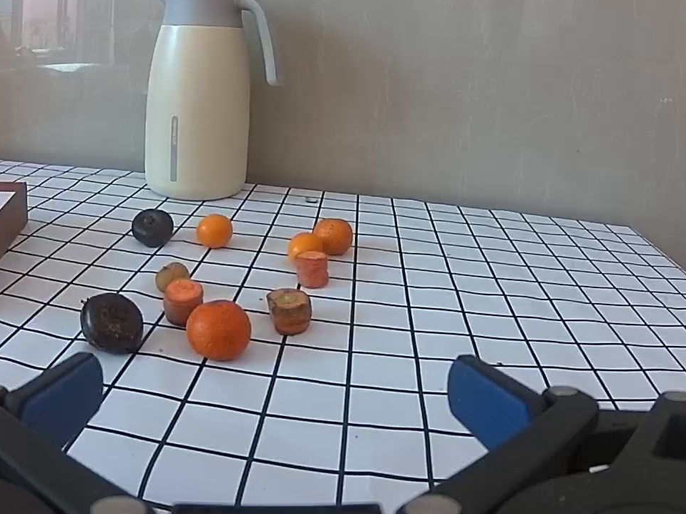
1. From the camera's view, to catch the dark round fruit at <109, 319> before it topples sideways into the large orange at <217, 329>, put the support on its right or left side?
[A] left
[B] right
[B] right
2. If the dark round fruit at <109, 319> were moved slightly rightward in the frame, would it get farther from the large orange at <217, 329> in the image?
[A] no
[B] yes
[A] no
